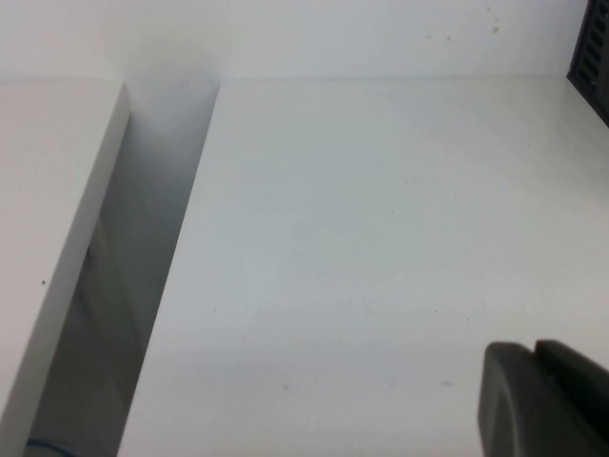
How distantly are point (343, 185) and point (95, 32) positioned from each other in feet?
0.949

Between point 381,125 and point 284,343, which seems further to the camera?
point 381,125

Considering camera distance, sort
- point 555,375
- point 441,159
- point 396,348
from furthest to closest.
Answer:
point 441,159
point 396,348
point 555,375

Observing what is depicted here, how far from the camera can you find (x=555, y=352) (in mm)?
104

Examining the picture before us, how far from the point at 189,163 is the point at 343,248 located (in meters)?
0.306

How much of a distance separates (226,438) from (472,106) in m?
0.379

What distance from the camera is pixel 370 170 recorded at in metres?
0.454

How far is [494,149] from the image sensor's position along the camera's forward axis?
47.3 cm

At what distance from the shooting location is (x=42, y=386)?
1.140 ft

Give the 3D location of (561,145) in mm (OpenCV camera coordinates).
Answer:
(214, -75, 475)

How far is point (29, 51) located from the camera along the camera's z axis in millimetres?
552

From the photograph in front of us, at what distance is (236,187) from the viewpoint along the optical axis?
0.441 metres

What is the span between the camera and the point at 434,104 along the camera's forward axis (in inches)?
20.89

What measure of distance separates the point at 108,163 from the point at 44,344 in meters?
0.197

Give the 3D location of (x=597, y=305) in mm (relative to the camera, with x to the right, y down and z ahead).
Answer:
(175, 41, 343)

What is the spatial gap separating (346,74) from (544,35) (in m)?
0.188

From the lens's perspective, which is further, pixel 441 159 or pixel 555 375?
pixel 441 159

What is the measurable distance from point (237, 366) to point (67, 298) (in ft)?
0.490

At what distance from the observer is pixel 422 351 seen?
0.320 meters

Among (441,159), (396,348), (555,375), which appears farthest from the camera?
(441,159)

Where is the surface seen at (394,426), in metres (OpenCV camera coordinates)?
(0.046, 0.094, 0.286)

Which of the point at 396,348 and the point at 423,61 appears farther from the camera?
the point at 423,61

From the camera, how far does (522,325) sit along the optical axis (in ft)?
1.091
